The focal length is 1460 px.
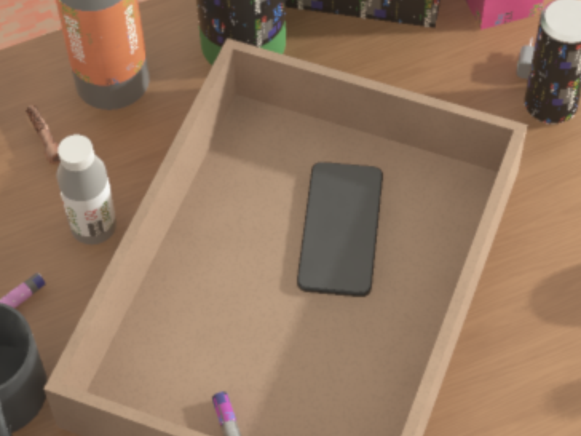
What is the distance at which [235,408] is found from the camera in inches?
50.34

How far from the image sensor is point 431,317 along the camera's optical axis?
132.4 centimetres

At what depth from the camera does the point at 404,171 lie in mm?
1411

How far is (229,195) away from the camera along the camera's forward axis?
4.591 ft

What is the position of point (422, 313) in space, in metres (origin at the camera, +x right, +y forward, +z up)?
(0.119, 1.326, -0.087)

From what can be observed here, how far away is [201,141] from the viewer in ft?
4.591

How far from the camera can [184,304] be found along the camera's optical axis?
1336 mm

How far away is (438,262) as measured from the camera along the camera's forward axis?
1355 millimetres

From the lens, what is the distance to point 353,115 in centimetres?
142.1

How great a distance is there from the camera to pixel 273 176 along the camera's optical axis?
55.53 inches
